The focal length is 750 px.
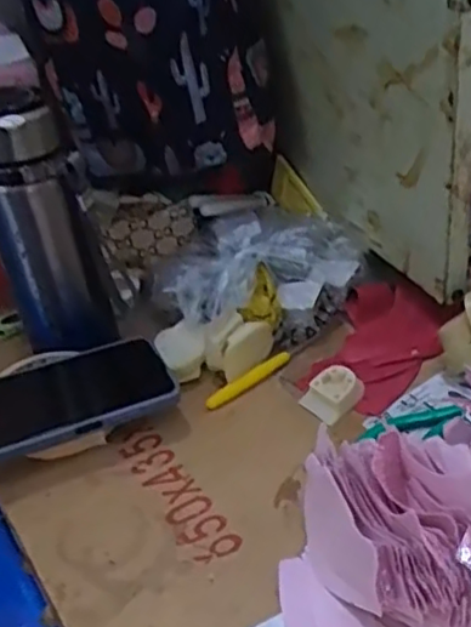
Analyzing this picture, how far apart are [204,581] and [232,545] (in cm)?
3.1

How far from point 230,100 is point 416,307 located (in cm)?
21.7

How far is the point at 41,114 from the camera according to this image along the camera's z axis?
54.3 centimetres

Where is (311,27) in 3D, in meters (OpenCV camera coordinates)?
(0.061, -0.213, 0.610)

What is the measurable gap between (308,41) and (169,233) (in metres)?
0.195

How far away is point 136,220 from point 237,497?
28.6 centimetres

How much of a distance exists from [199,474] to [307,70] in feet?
1.117

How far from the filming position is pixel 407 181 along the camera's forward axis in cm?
56.1

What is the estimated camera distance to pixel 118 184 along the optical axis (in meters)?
0.663

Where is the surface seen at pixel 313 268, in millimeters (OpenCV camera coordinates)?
(65, -35, 621)

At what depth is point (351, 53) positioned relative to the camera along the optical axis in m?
0.577

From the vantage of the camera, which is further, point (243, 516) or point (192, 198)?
point (192, 198)

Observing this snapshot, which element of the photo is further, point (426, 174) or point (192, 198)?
point (192, 198)

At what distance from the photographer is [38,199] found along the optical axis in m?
0.556

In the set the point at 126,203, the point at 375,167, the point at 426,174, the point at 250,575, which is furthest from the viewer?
the point at 126,203

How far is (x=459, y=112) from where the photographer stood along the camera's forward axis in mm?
487

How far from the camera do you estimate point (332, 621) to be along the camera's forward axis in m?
0.408

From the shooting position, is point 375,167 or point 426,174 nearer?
point 426,174

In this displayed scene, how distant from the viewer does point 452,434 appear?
0.476 m

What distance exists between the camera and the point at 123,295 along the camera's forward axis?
628 mm

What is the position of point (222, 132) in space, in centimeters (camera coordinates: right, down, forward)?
(-0.7, -13.9, 63.4)

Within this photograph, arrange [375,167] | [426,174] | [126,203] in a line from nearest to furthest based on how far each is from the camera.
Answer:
[426,174] → [375,167] → [126,203]

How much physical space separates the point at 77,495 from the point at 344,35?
0.375 meters
